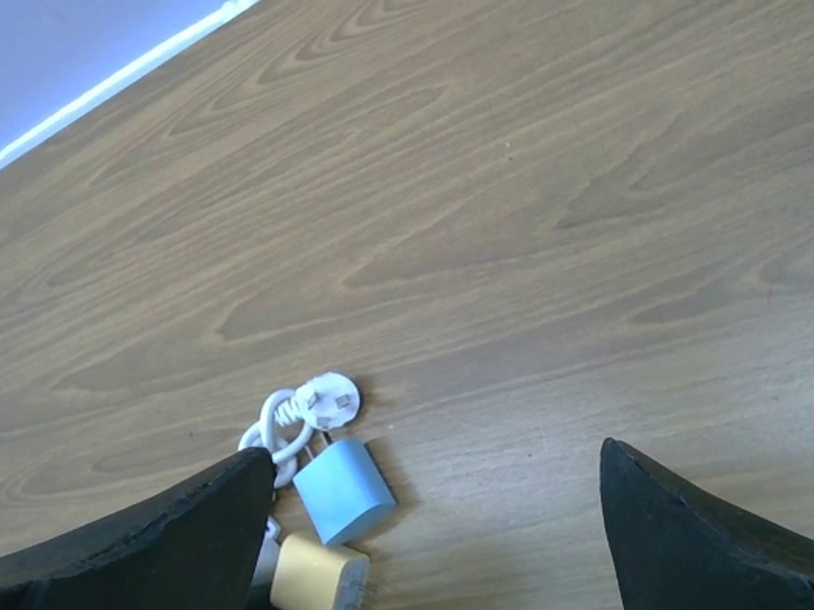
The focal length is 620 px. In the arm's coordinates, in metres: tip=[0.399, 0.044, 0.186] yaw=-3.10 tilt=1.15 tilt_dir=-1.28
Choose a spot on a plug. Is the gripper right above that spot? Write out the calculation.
Plug: at (319, 582)
Spot straight below the gripper: (609, 481)
Gap right in the image: about -0.147 m
Gap up in the image: about -0.050 m
Image right, in the arm's axes = (cos(yaw), sin(yaw)) = (cos(-3.10), sin(-3.10)) = (-0.999, -0.042)
Image up, in the arm's axes = (-sin(yaw), cos(yaw)) = (0.042, -0.999)
Move = gap right * image right + gap up * image up = -0.147 * (-0.999, -0.042) + (-0.050) * (0.042, -0.999) = (0.145, 0.056) m
New position = tip + move = (0.399, 0.044) + (0.145, 0.056) = (0.544, 0.100) m
Distance to move = sqrt(0.145^2 + 0.056^2) = 0.155 m
Lined up (within 0.02 m)? 0.155 >= 0.02, so no
